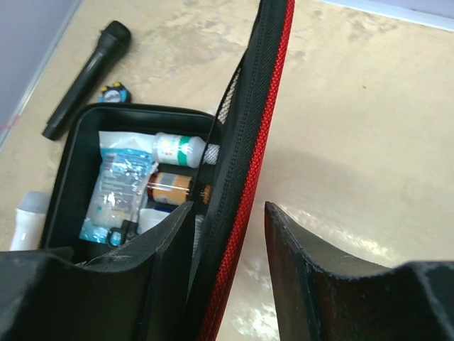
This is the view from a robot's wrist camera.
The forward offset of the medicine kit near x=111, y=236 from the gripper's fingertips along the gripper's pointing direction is 11.5 centimeters.
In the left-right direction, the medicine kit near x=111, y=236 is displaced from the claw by 18.2 centimeters left.
